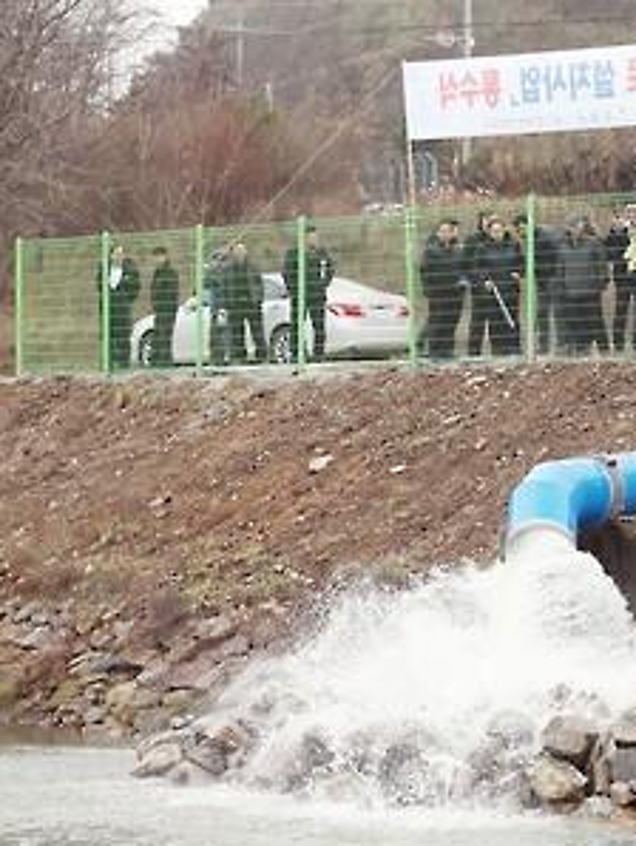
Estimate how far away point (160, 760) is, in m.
18.547
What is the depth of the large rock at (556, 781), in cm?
1662.5
